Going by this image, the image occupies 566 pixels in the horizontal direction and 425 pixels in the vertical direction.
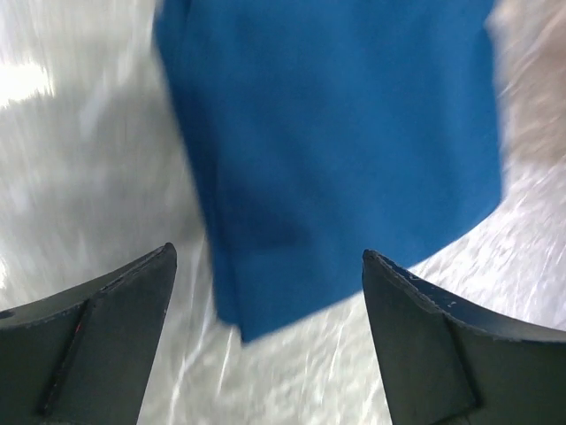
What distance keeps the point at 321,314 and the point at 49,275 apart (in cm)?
18.4

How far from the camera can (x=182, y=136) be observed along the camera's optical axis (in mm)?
182

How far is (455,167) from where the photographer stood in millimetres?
269

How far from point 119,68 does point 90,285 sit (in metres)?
0.110

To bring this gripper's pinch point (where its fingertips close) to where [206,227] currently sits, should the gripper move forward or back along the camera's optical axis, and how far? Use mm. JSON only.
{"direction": "forward", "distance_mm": 52}

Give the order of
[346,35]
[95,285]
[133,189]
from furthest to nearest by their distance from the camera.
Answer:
1. [346,35]
2. [133,189]
3. [95,285]

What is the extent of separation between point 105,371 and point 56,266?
9.7 cm

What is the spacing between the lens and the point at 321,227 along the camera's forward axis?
22.7 centimetres

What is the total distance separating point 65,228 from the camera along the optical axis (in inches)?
6.41

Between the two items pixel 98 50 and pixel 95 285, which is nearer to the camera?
pixel 95 285

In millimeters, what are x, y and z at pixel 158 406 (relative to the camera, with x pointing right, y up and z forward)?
(-76, -119, 212)

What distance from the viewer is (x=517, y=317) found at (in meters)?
0.489

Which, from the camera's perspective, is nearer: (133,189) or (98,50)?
(98,50)

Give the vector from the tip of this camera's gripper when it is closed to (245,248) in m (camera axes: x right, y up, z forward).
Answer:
(-0.016, -0.002, 0.057)

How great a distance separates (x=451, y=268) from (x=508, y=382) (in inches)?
13.30

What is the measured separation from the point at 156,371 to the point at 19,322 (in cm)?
15.8

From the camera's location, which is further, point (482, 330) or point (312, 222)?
point (312, 222)

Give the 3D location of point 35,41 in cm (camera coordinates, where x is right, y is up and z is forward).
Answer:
(-10.2, 7.2, 14.2)

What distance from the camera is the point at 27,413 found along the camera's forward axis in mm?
68

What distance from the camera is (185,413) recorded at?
22.4 centimetres

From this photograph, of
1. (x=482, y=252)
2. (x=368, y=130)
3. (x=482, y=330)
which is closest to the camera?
(x=482, y=330)

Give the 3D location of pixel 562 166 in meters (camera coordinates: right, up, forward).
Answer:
(0.373, 0.065, 0.454)

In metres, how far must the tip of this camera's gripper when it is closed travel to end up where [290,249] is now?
0.072

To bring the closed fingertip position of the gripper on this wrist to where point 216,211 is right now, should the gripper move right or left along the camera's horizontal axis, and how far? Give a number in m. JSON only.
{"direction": "left", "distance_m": 0.031}

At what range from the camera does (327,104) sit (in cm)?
21.3

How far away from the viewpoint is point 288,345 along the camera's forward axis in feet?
0.850

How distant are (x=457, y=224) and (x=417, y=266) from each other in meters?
0.062
